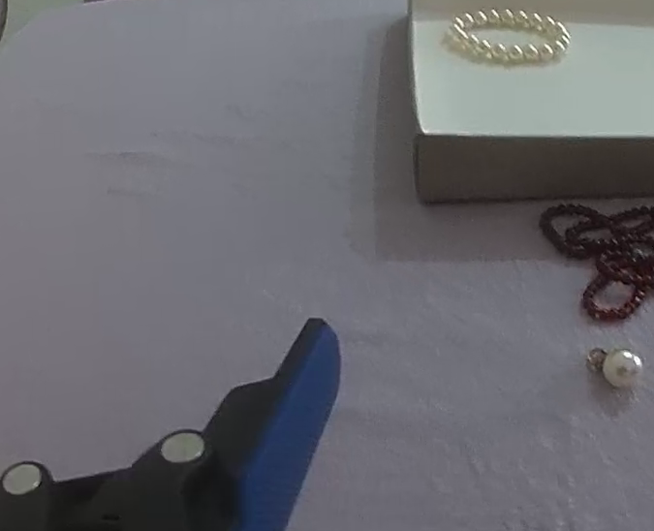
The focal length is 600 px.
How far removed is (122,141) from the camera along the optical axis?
0.308 meters

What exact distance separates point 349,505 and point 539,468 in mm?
58

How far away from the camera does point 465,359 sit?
196mm

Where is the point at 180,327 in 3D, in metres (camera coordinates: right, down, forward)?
(-0.056, 0.024, 0.220)

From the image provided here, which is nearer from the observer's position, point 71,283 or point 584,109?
point 71,283

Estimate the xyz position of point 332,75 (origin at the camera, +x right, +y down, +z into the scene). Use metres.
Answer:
(0.001, -0.108, 0.330)

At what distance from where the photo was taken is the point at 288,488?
91 millimetres

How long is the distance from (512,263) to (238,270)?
10.7 cm

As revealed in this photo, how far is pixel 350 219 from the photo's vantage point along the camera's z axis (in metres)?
0.248

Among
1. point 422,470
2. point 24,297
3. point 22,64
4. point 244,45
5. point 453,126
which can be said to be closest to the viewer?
point 422,470

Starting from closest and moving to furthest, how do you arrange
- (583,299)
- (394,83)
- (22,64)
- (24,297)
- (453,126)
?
(583,299) < (24,297) < (453,126) < (394,83) < (22,64)

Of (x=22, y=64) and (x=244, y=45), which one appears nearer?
(x=244, y=45)

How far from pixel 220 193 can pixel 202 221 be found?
1.8cm

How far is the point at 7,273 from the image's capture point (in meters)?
0.250

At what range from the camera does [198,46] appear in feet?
1.230

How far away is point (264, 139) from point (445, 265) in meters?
0.121

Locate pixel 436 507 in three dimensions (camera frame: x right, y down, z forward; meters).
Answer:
(0.028, 0.071, 0.163)

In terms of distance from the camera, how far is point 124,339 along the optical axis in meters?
0.219

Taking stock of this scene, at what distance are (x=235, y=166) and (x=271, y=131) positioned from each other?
0.102 ft

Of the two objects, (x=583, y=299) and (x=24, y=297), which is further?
(x=24, y=297)

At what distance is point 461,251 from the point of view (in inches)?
8.99

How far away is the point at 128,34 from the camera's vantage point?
1.334ft

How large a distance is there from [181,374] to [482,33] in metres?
0.275
